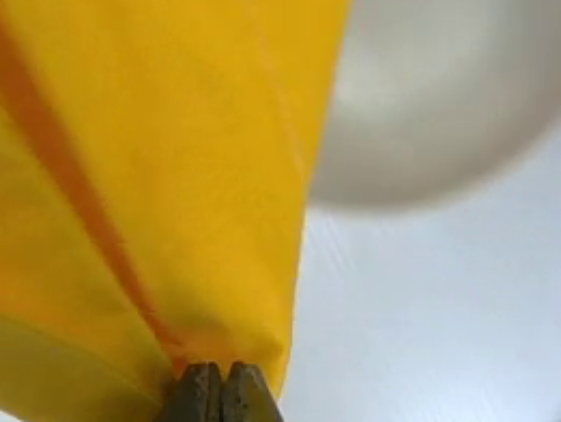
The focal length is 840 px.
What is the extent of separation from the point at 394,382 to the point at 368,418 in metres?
0.02

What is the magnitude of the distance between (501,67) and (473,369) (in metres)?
0.12

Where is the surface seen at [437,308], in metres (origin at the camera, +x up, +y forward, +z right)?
(-0.038, 0.328, 0.060)

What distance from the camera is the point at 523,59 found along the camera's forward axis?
12.80 inches

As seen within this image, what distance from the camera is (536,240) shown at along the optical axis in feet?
1.12

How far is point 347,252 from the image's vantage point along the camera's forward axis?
0.31 metres

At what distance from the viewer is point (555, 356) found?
1.174ft

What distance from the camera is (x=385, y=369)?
0.32m

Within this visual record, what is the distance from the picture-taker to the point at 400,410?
32.9 cm

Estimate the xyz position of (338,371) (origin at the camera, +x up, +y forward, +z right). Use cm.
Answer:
(-6.0, 31.4, 2.1)

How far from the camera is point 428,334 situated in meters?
0.33

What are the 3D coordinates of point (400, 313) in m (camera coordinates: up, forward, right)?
(-0.039, 0.321, 0.045)

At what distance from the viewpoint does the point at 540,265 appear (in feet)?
1.14

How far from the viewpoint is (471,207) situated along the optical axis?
1.073ft
